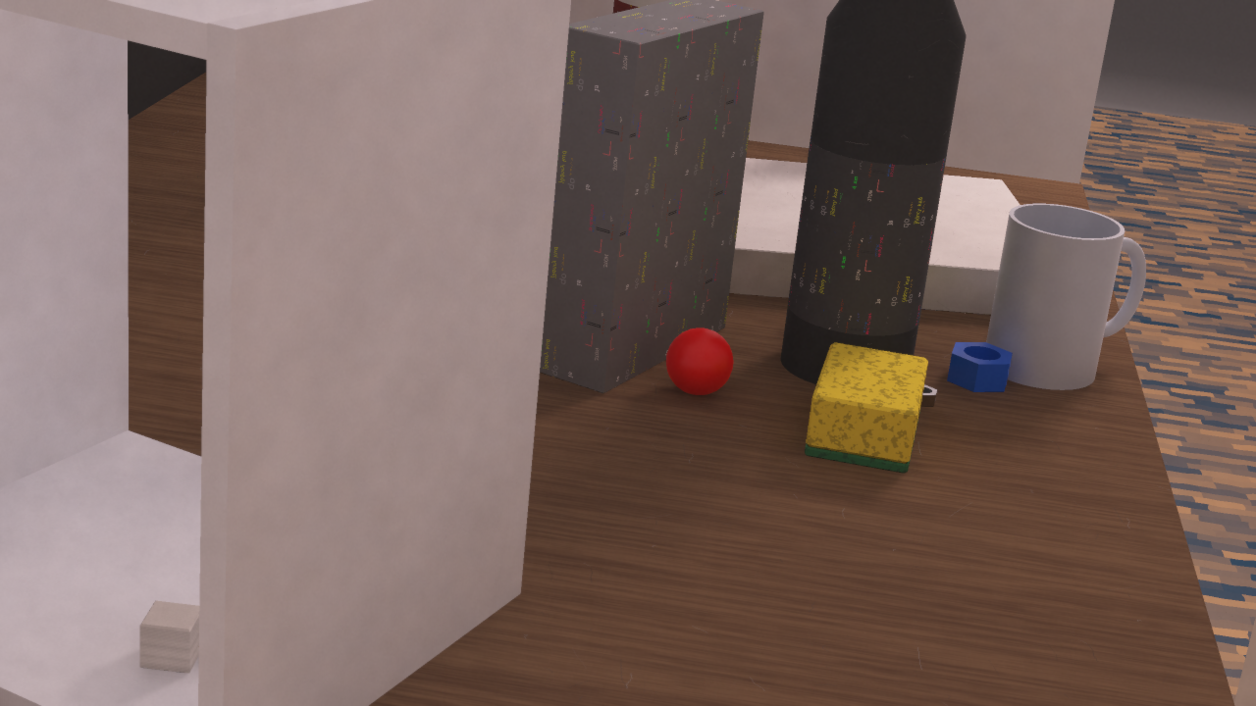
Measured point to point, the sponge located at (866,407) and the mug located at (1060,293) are 0.21m apart.
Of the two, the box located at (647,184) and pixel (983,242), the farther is pixel (983,242).
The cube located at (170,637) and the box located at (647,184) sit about 0.46m from each other.
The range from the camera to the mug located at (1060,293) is 1.24m.
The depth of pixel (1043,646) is 0.94m.
